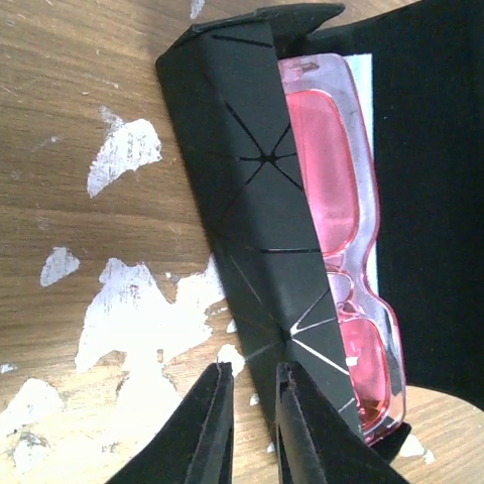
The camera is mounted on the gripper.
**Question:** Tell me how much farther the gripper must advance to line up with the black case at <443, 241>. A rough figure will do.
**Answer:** 6 cm.

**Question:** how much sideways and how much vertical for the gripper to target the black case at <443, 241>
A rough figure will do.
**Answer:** Right 7 cm, up 1 cm.

